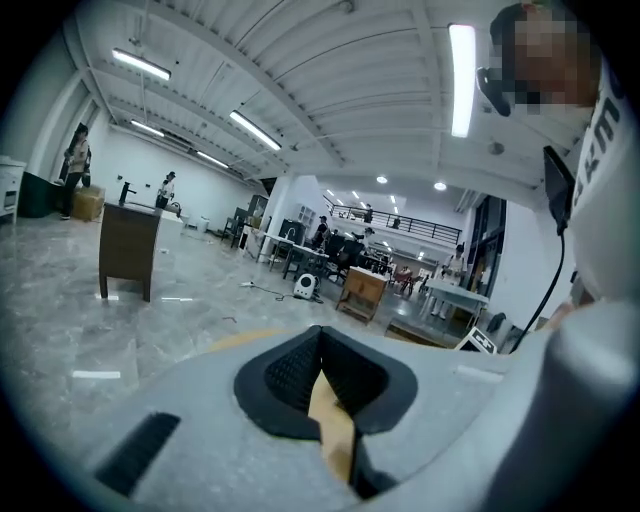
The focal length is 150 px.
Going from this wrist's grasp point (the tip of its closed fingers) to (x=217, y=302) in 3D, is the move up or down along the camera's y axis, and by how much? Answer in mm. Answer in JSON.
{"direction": "down", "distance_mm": 509}

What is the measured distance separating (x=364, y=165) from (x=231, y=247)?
168.45 inches

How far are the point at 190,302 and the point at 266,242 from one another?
116.72 inches

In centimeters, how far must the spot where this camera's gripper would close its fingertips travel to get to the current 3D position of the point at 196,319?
152.4

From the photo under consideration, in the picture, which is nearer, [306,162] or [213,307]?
[213,307]

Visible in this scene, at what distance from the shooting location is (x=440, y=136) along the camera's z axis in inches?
58.94

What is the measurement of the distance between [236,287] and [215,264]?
0.944 metres

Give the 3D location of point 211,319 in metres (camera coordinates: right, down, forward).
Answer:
(-0.992, 0.619, 1.119)

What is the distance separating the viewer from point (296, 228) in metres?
4.031

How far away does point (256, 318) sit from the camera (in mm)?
1446

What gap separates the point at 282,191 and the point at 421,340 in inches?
177.29

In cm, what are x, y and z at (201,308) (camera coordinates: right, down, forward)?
(-116.6, 56.0, 119.1)

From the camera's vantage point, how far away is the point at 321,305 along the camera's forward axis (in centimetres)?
242.8

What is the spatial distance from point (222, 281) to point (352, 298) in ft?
7.128

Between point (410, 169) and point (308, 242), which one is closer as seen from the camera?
point (410, 169)

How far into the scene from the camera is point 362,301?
2.557 metres

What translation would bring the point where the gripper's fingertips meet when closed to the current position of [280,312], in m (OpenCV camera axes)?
(-0.514, 0.709, 1.650)

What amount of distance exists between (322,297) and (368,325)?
1.000 meters

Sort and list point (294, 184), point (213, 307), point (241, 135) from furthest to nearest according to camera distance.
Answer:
point (294, 184)
point (241, 135)
point (213, 307)

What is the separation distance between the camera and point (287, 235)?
12.672 ft

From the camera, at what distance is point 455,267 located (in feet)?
8.863

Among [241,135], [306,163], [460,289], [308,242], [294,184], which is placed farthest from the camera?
[308,242]

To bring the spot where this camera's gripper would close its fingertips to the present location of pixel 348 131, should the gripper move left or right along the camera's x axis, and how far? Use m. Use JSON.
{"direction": "right", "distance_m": 0.455}

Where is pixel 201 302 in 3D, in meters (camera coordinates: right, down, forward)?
(-1.242, 0.533, 1.279)

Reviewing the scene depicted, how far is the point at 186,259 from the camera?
2.067 metres

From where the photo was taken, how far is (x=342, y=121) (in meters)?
1.965

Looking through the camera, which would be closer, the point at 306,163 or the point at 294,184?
the point at 306,163
